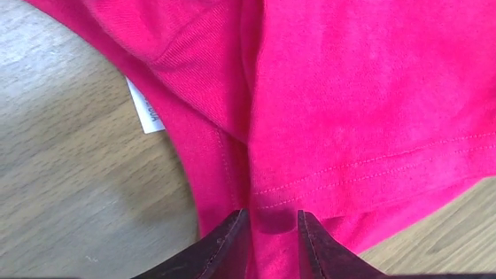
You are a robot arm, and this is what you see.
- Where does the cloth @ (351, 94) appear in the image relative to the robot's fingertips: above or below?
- above
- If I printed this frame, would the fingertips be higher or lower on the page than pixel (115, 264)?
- higher
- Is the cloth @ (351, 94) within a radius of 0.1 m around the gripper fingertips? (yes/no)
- yes
